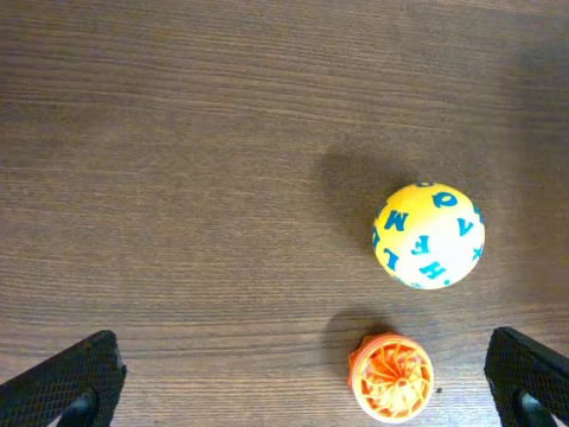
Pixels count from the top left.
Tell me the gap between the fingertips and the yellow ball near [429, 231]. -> That's about 5.4 inches.
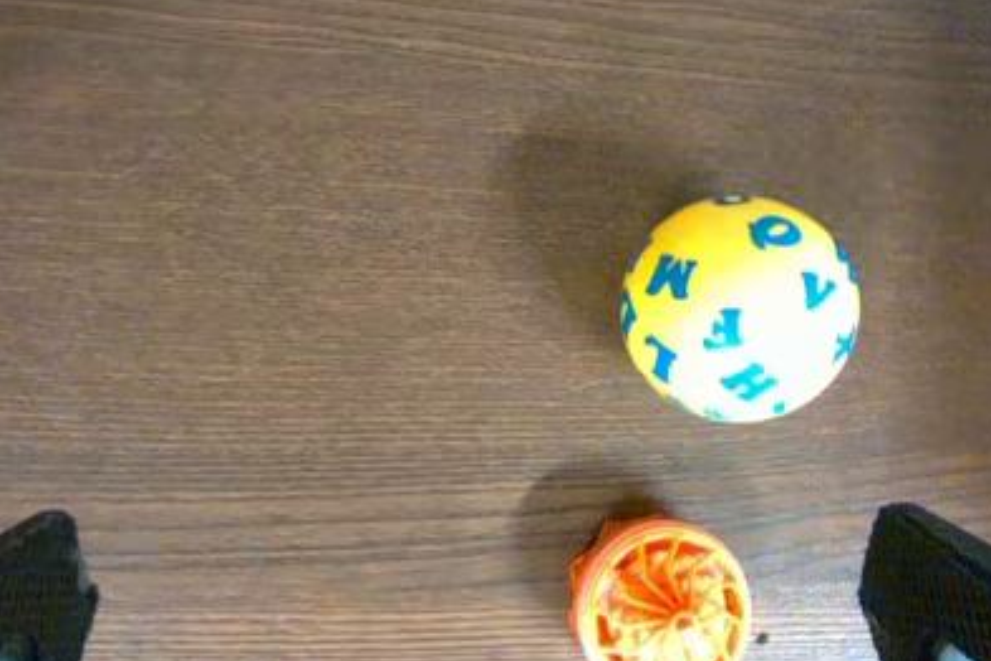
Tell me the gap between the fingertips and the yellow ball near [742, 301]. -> That's about 5.4 inches.
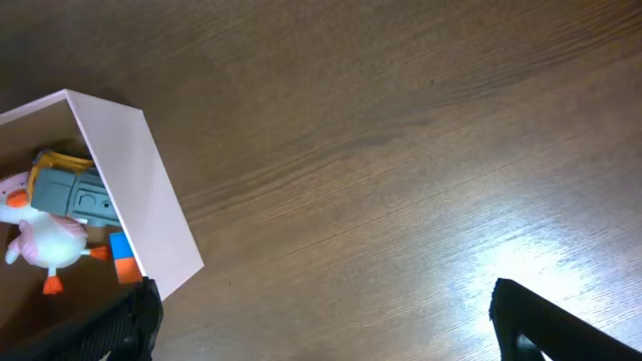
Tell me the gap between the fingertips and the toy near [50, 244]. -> That's about 13.7 inches.
